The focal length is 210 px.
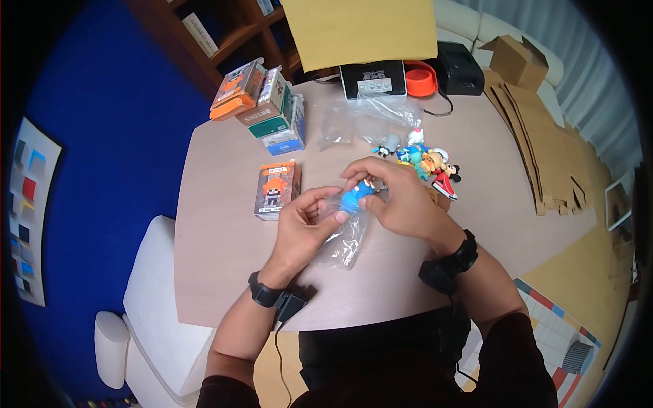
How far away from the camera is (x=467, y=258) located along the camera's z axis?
0.24 metres

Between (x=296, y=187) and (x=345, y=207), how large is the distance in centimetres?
13.9

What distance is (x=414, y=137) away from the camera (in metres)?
0.38

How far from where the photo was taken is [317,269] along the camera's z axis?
0.37 m

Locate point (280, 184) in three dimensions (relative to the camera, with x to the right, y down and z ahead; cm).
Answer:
(-9.4, -5.6, 39.9)

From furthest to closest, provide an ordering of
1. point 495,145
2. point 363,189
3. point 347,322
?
point 495,145
point 347,322
point 363,189

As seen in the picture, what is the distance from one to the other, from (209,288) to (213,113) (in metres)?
0.40

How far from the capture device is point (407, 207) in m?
0.24

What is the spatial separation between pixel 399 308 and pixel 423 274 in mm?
104

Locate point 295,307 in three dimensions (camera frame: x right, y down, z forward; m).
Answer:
(-0.053, 0.151, 0.310)

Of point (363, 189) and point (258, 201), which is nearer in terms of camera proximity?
point (363, 189)

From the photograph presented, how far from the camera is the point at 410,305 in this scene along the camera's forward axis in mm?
324

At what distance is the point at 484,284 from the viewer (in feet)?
0.75

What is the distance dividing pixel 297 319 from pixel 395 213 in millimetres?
263

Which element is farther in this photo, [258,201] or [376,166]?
[258,201]

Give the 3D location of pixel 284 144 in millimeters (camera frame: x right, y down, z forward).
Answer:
(-97, -151, 436)

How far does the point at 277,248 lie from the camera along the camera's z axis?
305mm

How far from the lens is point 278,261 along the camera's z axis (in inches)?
11.78

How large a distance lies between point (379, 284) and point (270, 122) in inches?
14.25

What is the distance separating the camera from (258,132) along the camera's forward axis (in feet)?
1.28

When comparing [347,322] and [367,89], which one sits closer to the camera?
[347,322]

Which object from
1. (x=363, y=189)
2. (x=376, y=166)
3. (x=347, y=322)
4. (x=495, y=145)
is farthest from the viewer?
(x=495, y=145)

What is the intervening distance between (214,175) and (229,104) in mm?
356
